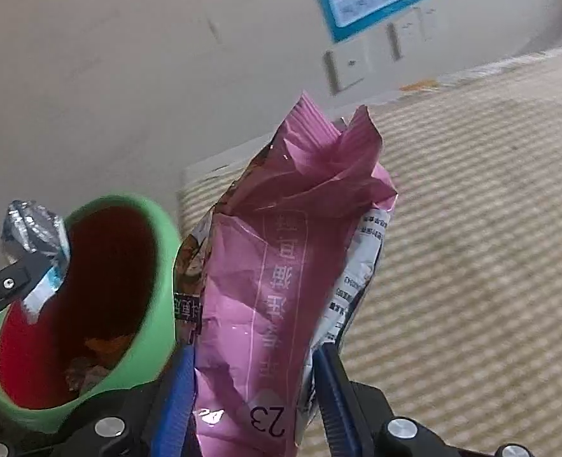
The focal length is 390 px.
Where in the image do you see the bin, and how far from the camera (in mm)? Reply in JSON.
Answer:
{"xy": [158, 288], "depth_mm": 283}

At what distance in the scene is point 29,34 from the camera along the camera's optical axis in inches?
14.52

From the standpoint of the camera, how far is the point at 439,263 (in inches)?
10.31

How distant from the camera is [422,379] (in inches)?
8.50

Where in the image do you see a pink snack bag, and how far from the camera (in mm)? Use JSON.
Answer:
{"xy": [285, 288], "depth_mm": 119}

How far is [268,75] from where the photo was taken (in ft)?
1.997

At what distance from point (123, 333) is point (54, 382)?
13.3 centimetres

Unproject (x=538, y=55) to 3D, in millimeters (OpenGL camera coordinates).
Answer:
(328, 224, -382)

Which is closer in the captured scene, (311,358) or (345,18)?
(311,358)

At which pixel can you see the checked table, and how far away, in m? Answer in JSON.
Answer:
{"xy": [540, 288], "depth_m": 0.224}

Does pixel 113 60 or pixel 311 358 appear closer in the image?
pixel 311 358

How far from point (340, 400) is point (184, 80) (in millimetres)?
537

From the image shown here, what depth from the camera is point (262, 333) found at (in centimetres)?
11.3

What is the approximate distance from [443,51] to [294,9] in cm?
45.0

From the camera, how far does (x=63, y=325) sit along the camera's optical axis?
1.378 ft

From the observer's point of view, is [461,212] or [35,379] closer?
[461,212]

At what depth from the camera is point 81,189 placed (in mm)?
523

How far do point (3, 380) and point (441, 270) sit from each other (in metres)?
0.404

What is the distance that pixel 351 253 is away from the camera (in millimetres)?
124

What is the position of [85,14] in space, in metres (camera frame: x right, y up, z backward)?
(-0.241, 0.280, -0.400)
